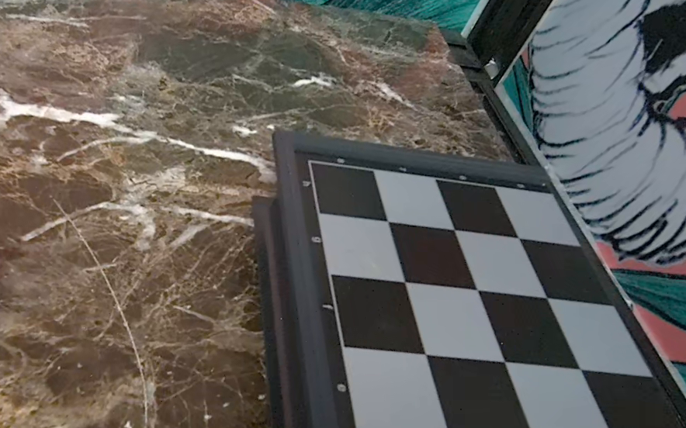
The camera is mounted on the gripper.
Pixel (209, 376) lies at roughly 0.183 meters from the camera.
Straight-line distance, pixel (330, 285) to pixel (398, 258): 0.032 meters.
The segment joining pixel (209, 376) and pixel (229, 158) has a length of 0.117 meters.
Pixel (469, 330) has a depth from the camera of 0.195 meters.
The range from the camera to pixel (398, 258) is 0.206 meters.
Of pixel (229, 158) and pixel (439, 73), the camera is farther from pixel (439, 73).
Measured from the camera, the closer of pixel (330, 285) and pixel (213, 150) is pixel (330, 285).
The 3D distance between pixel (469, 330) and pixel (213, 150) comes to 0.145 meters.
